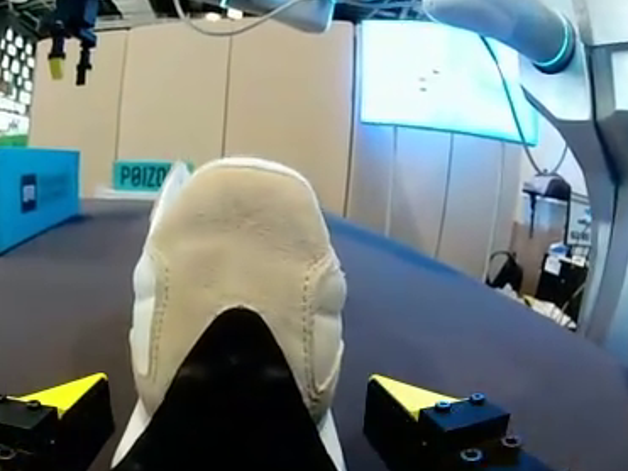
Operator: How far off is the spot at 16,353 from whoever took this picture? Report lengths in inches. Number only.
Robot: 6.2
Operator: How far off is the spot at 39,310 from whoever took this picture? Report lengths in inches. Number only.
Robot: 8.7
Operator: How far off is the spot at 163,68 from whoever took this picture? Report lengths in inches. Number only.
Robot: 82.0
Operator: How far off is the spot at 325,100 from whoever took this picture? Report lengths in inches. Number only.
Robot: 85.6
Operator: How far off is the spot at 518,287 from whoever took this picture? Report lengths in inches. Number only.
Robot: 95.2
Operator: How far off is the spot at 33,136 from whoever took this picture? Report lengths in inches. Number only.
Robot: 80.1
